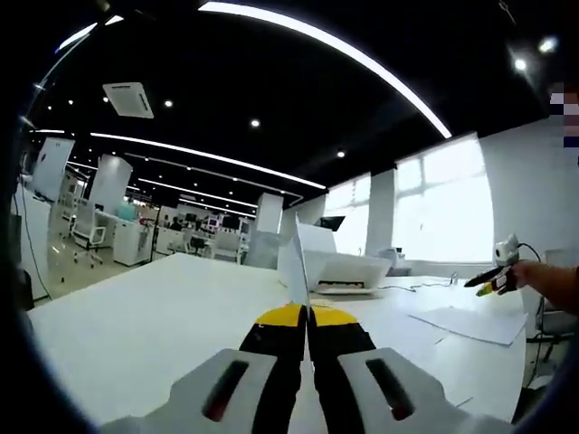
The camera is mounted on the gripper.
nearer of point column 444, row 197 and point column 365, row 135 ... point column 444, row 197
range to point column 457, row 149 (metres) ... 2.01
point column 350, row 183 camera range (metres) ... 4.47
